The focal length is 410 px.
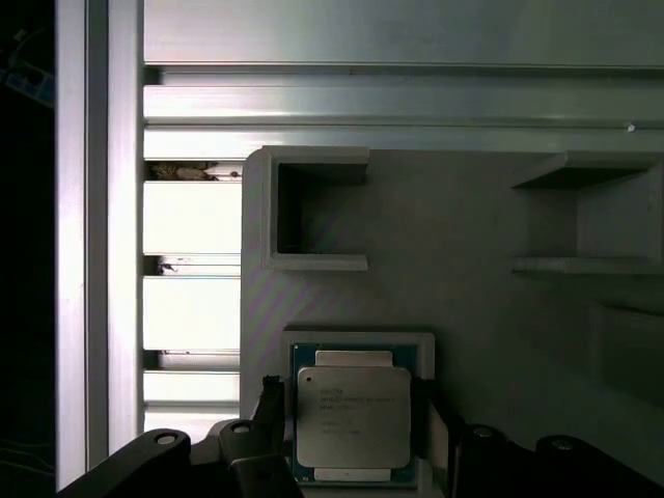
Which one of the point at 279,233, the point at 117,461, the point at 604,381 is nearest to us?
the point at 117,461

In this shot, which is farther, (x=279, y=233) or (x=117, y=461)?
(x=279, y=233)

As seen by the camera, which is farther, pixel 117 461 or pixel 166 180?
pixel 166 180

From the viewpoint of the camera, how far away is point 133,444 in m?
0.097

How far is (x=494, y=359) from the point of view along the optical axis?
0.539 ft

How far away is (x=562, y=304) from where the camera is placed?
0.164m

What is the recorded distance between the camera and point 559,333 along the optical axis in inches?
6.45

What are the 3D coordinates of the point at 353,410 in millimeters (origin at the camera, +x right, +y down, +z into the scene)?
(9, 57, 151)

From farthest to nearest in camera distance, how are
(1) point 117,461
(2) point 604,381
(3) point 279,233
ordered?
(2) point 604,381, (3) point 279,233, (1) point 117,461

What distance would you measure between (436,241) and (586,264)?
0.053 m

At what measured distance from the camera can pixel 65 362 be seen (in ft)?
0.558

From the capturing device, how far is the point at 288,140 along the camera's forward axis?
17.1cm

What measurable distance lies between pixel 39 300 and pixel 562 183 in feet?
3.854

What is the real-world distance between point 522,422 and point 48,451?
1233 millimetres

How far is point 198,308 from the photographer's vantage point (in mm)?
172

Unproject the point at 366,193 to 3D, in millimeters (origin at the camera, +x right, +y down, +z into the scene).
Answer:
(15, -25, 164)

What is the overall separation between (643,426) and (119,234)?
230 mm

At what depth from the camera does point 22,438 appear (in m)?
1.018

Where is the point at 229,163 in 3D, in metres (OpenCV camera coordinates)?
(-0.042, -0.039, 0.172)

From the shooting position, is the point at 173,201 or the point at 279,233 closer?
the point at 279,233

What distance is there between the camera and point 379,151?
0.164 m
